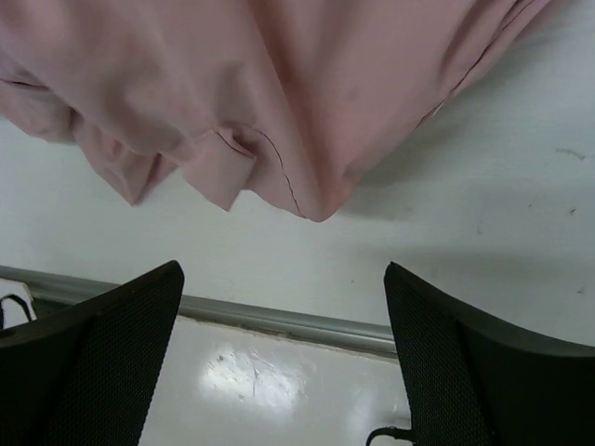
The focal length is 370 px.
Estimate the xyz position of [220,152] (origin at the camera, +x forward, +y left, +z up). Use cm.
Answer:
(18.3, 3.9, 3.8)

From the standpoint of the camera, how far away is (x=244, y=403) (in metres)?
0.43

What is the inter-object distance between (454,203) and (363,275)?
0.09m

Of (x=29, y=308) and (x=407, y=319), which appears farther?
(x=29, y=308)

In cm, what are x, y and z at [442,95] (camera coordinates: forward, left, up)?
(17.3, -7.0, 6.4)

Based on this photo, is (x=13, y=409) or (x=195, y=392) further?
(x=195, y=392)

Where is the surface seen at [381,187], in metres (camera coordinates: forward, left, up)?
(0.268, -0.062, 0.031)

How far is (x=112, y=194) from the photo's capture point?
16.16 inches

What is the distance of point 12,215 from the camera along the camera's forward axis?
53.3cm

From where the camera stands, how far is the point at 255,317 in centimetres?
38.1

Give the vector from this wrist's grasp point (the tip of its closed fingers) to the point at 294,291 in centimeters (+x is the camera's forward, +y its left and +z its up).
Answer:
(19.4, -0.3, -4.2)

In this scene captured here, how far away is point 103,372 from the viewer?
9.0 centimetres

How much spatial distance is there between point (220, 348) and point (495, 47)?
37.9 centimetres

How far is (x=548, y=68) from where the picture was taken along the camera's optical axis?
0.656 feet

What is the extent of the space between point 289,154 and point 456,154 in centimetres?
12.5

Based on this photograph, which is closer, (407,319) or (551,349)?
(551,349)

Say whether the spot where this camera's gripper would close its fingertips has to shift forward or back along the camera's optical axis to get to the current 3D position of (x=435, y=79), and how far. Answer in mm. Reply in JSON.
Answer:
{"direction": "forward", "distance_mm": 19}

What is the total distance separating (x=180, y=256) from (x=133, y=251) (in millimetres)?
77

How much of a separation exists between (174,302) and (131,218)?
307 millimetres

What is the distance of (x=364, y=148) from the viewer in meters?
0.19

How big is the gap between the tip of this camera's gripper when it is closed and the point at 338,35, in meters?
0.11

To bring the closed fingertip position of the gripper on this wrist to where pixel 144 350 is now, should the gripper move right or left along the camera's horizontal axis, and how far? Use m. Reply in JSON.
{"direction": "left", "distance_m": 0.042}

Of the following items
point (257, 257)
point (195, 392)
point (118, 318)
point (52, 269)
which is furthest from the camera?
point (52, 269)

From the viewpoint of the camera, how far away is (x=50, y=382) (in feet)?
0.23

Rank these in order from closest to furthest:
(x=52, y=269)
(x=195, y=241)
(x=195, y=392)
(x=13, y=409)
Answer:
(x=13, y=409) < (x=195, y=241) < (x=195, y=392) < (x=52, y=269)

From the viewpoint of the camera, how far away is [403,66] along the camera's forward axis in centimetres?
16.6

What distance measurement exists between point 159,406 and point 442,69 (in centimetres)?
55.8
